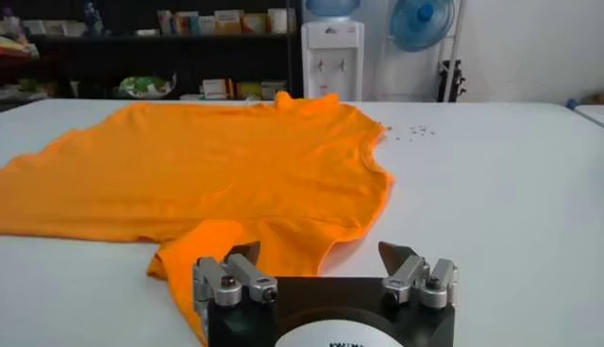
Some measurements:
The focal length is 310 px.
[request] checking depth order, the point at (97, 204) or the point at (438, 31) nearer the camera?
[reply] The point at (97, 204)
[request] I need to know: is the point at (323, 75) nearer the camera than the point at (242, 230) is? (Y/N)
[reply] N
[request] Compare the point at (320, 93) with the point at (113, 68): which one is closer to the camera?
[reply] The point at (320, 93)
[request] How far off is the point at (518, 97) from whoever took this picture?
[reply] About 1.84 metres
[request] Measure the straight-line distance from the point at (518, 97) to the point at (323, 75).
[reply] About 1.22 metres
